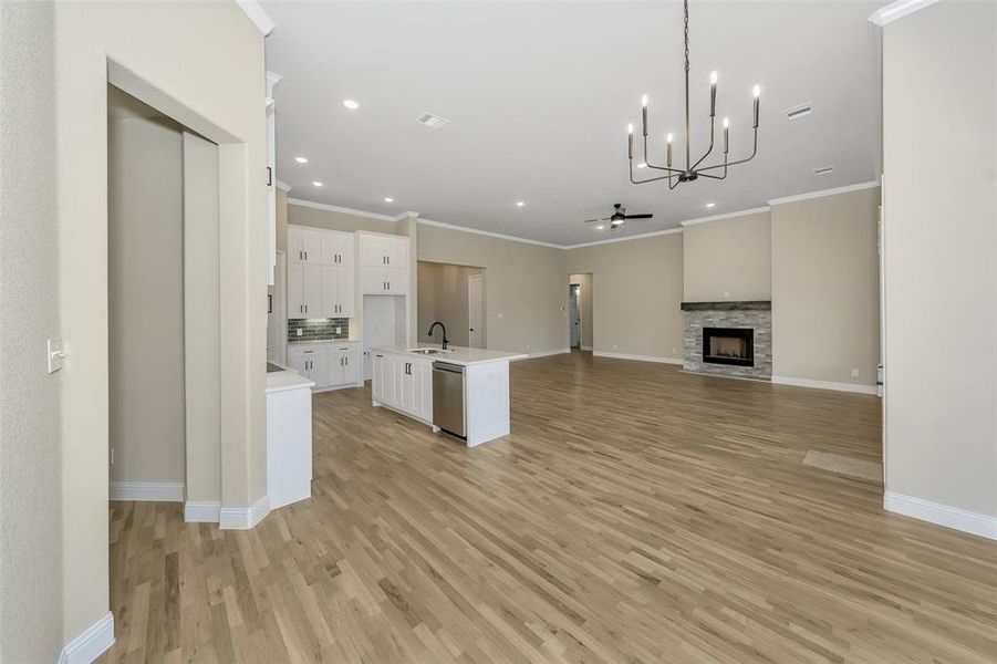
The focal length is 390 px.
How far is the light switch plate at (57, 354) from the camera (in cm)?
136.5
